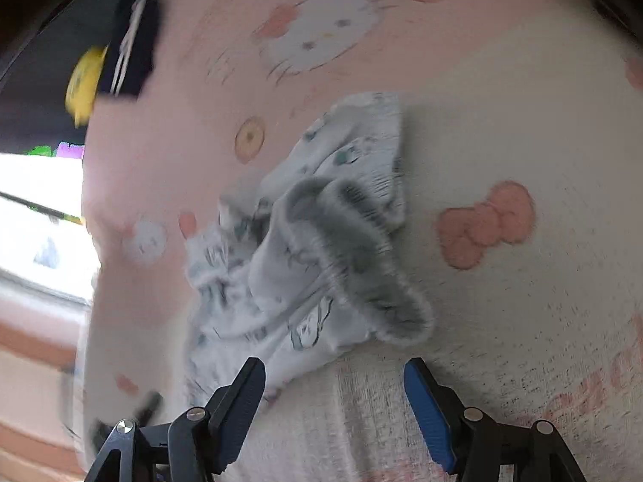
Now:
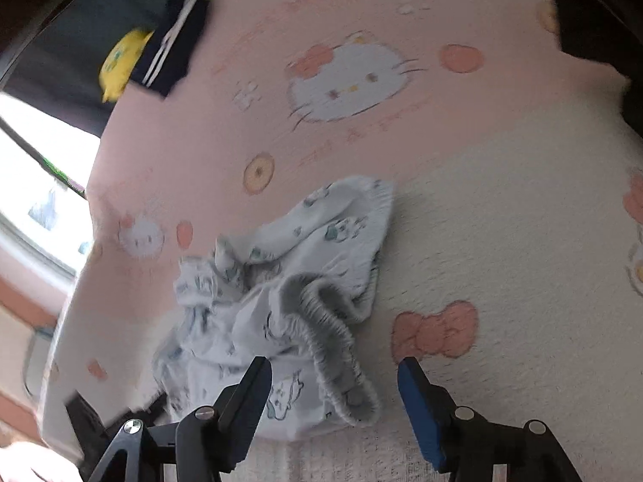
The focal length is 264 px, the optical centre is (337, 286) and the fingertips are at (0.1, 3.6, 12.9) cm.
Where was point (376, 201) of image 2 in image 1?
[383, 111]
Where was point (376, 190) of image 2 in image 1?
[380, 101]
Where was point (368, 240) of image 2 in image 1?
[384, 150]
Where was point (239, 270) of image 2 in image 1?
[248, 226]
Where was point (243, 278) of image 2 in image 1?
[256, 234]
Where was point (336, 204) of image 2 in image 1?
[339, 130]
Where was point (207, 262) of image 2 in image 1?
[213, 229]
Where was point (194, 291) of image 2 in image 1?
[206, 267]
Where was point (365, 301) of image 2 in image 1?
[396, 208]
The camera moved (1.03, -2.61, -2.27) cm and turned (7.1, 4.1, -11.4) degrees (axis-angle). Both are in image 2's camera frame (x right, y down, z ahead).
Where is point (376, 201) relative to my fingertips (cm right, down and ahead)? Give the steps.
In image 1: (383, 111)
Lens distortion: too large to triangulate
Depth ≈ 20.3 cm
Right of the camera ≈ 3.2 cm
Down from the camera ≈ -6.9 cm
From the fingertips = (right, down, depth) - fingertips = (3.2, -6.9, 20.3) - (0.1, 3.6, 12.9) = (3.1, -10.5, 7.4) cm
If I closed now, would that point be between the fingertips? no
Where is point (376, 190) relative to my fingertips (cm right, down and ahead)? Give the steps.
In image 1: (380, 101)
Lens distortion: too large to triangulate
Depth ≈ 20.4 cm
Right of the camera ≈ 3.2 cm
Down from the camera ≈ -7.9 cm
From the fingertips = (right, down, depth) - fingertips = (3.2, -7.9, 20.4) - (0.1, 3.6, 12.9) = (3.1, -11.5, 7.5) cm
If I closed now, would that point be between the fingertips? no
